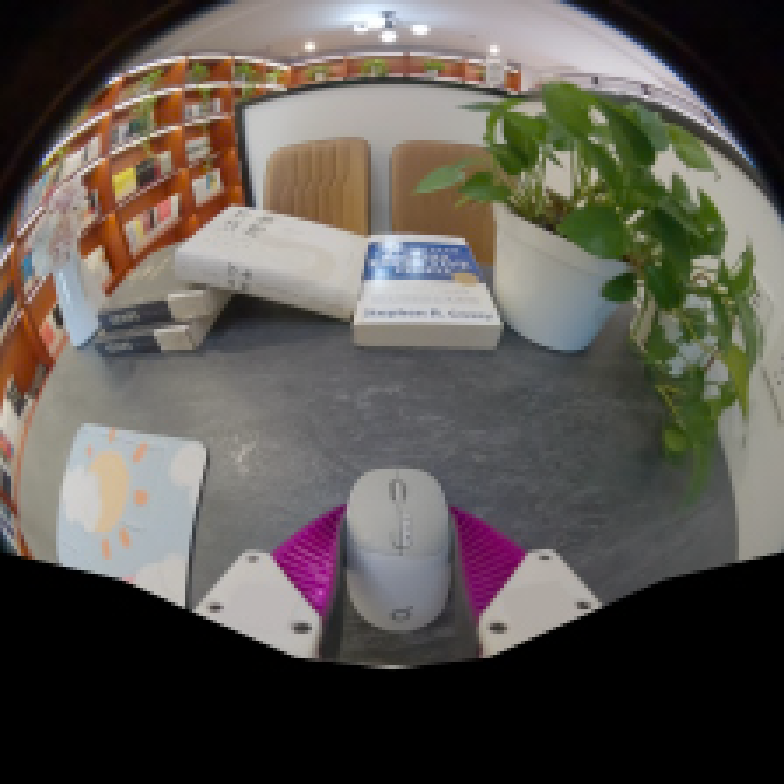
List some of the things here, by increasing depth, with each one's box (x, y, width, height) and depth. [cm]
- white flower vase: [494, 203, 132, 151], 24.0 cm
- thick white book: [175, 206, 193, 116], 27.1 cm
- black and white book: [98, 248, 133, 84], 27.2 cm
- thick white book: [354, 234, 150, 116], 30.3 cm
- brown leather chair: [392, 140, 105, 126], 75.3 cm
- brown leather chair: [262, 136, 109, 98], 90.5 cm

